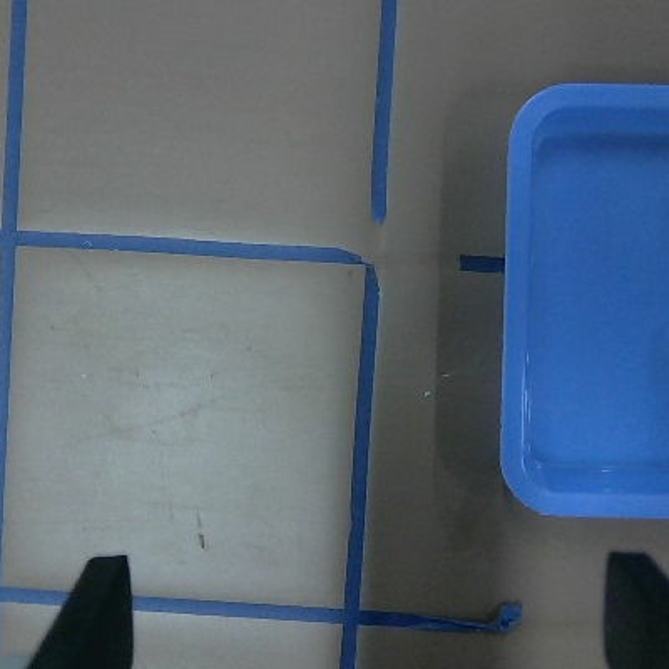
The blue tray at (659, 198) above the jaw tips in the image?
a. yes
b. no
a.
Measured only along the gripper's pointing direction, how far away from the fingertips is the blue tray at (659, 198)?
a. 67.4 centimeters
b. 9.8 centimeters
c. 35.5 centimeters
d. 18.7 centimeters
c.
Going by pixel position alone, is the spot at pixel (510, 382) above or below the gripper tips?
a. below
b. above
b.
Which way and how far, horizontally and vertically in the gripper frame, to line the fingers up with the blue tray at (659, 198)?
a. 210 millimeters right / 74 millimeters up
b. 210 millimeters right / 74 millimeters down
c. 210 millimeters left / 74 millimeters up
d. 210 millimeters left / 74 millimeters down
a.
